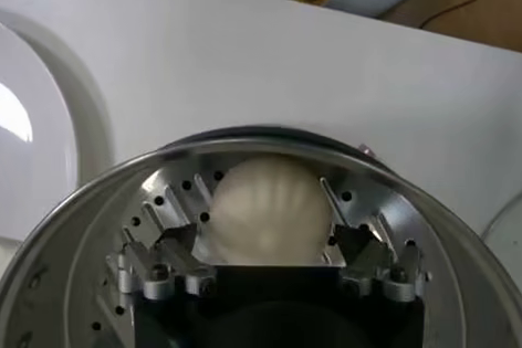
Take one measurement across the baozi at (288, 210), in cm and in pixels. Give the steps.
Actual size ≈ 7.3 cm
Edge pixels: (211, 209), (332, 212)
Size in pixels = √((332 − 211)² + (212 − 209)²) = 121 px
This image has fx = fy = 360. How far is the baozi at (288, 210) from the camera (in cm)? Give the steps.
Distance from the camera = focal length × actual size ÷ size in pixels = 360 × 7.3 ÷ 121 = 21.7 cm
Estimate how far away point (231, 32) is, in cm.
37.7
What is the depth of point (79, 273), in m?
0.240
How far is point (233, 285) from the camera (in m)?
0.127
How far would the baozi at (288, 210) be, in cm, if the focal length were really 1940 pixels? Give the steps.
Distance from the camera = focal length × actual size ÷ size in pixels = 1940 × 7.3 ÷ 121 = 117.0 cm
